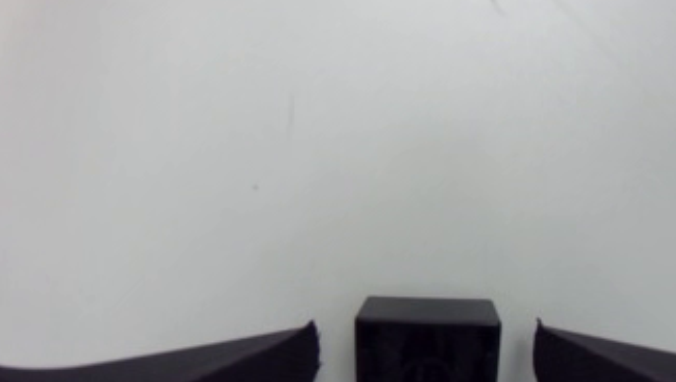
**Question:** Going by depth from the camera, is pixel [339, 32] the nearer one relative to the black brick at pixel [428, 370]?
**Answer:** no

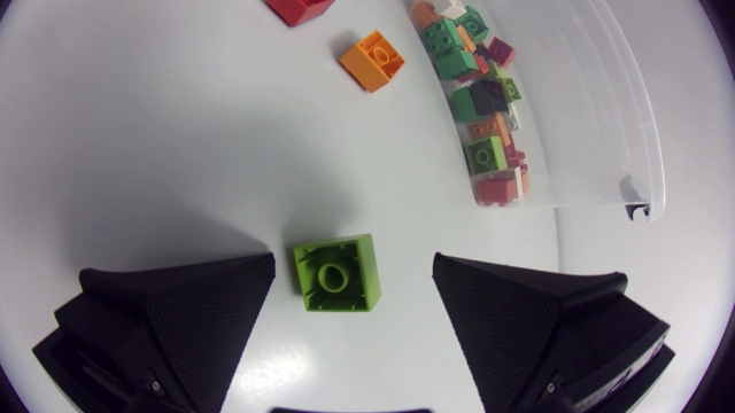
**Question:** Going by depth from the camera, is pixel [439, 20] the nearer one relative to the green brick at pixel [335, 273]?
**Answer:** no

